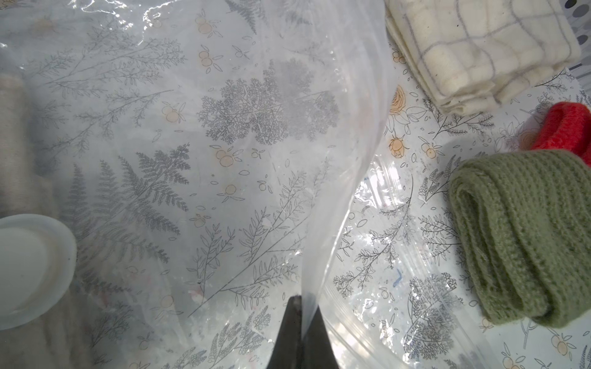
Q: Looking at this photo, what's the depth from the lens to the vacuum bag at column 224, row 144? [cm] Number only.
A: 18.4
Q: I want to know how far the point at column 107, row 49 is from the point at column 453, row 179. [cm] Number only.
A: 33.4
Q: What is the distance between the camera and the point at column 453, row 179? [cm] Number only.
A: 19.5
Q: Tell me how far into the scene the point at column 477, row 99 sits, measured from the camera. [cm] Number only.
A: 20.7
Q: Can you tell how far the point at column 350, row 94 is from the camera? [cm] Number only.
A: 21.6
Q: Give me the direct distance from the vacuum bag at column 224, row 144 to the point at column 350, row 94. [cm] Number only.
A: 13.5
